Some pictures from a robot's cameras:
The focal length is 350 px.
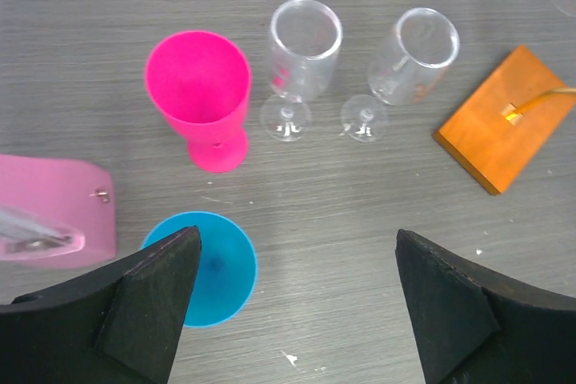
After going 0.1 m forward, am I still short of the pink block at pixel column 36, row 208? no
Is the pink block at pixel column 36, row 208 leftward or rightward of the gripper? left
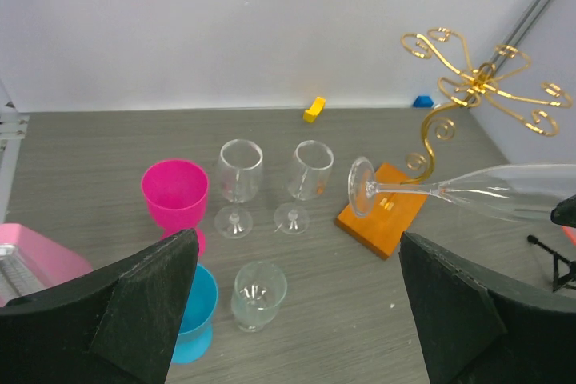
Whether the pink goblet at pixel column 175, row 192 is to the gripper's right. no
